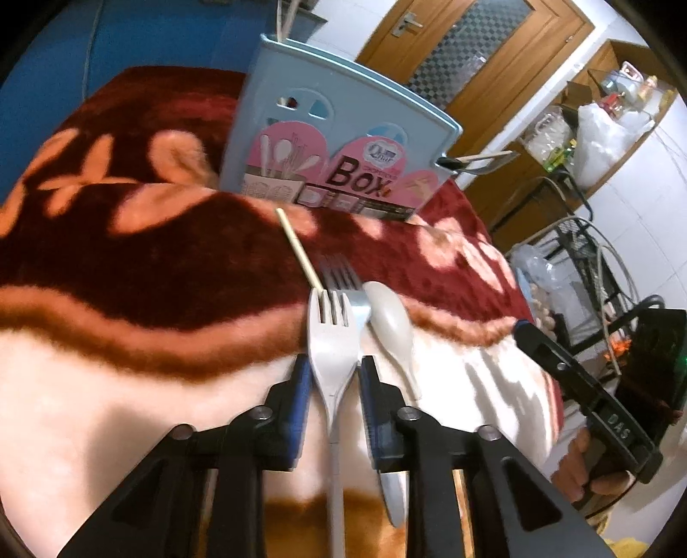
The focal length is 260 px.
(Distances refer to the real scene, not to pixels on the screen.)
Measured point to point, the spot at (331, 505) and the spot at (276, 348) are 8 cm apart.
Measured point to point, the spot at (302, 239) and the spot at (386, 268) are 6 cm apart.
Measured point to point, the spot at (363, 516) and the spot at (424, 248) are 22 cm apart.
